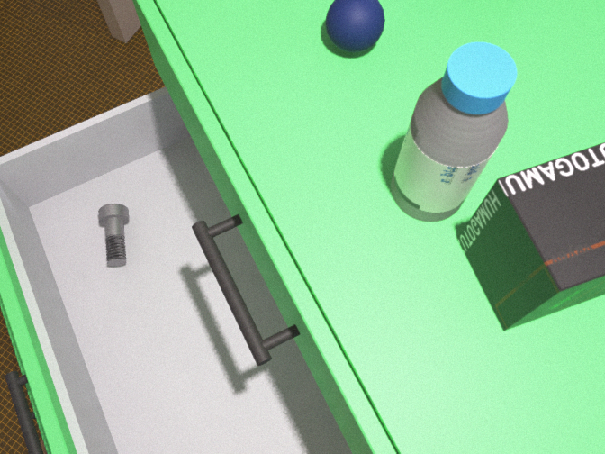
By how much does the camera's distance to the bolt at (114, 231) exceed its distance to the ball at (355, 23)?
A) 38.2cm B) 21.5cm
B
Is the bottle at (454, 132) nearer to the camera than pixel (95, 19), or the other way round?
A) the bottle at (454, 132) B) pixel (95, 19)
A
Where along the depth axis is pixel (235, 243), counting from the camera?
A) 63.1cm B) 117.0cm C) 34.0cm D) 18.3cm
A
